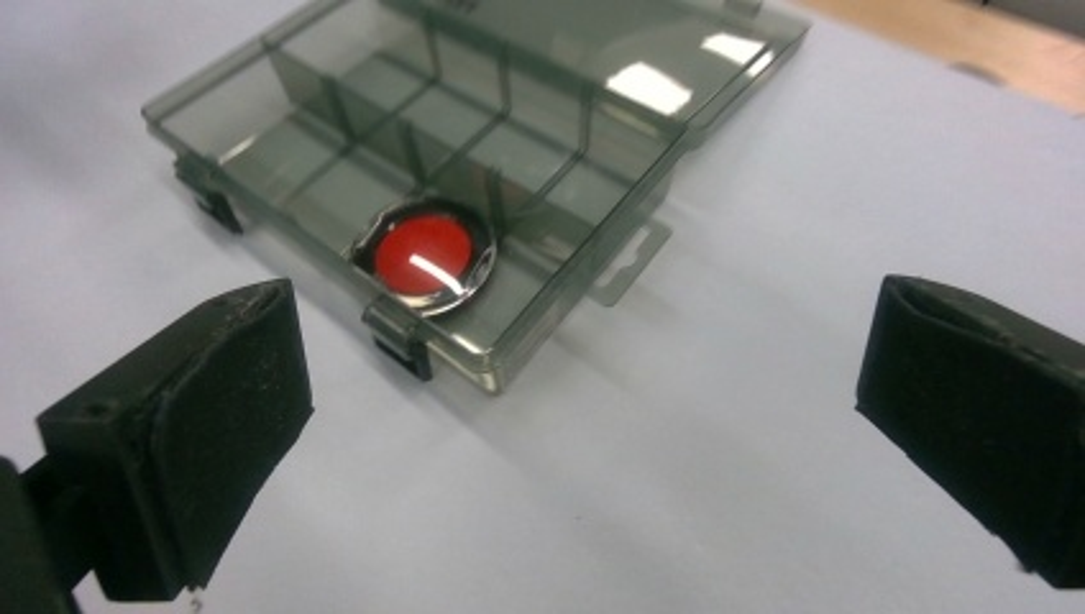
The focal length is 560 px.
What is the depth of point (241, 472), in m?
0.070
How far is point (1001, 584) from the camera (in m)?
0.173
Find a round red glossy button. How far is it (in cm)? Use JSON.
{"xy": [423, 249], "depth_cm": 23.6}
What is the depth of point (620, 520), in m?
0.187
